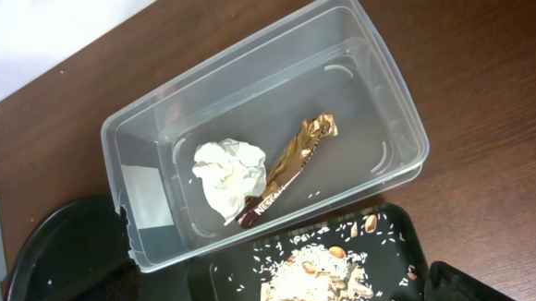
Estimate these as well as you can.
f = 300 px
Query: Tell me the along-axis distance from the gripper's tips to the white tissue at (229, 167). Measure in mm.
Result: ~249 mm
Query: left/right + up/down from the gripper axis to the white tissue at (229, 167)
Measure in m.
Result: left: 0.062 m / down: 0.078 m
